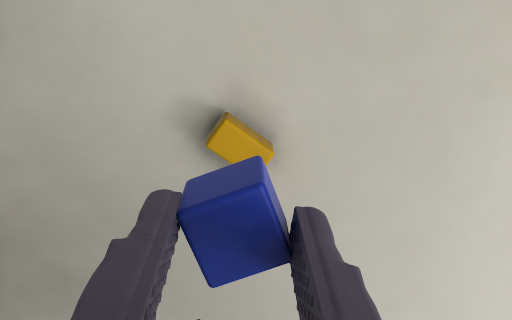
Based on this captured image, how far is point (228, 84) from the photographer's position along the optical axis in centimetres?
27.3

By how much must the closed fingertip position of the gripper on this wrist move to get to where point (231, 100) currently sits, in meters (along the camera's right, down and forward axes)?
(-0.007, -0.056, 0.109)

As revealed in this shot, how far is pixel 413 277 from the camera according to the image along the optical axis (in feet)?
1.039

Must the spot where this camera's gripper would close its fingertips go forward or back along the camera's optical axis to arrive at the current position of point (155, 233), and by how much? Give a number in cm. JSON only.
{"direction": "back", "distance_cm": 3.6}

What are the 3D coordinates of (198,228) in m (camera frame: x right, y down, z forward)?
(-0.018, 0.021, 0.149)

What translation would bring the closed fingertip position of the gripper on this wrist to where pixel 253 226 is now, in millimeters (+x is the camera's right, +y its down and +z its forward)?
(6, 0, -18)

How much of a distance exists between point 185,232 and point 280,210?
1.43 inches

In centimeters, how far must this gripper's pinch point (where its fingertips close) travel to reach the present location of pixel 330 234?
3.6

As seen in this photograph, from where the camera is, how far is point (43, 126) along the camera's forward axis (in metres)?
0.278

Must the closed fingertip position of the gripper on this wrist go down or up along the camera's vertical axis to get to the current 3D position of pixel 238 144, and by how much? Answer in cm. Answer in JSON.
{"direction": "up", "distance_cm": 3.0}

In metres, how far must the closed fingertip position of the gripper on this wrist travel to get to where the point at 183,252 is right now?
0.150

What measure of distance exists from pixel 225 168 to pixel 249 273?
0.126 ft

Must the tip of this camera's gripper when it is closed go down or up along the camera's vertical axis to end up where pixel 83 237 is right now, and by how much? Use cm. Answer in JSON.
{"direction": "down", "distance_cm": 2.8}

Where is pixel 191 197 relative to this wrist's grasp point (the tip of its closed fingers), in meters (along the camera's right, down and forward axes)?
(-0.014, -0.009, -0.012)

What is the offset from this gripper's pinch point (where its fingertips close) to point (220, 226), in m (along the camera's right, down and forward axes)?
(-0.004, 0.000, -0.018)

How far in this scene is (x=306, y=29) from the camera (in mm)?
264

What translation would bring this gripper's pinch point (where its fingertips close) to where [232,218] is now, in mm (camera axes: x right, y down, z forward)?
(0, -3, -19)

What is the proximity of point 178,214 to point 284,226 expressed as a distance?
0.037m

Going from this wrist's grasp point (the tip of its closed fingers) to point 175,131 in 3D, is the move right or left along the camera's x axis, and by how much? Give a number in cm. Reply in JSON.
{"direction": "left", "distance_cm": 4.0}

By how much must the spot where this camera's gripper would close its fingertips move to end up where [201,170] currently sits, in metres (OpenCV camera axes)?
(-0.026, -0.015, 0.122)
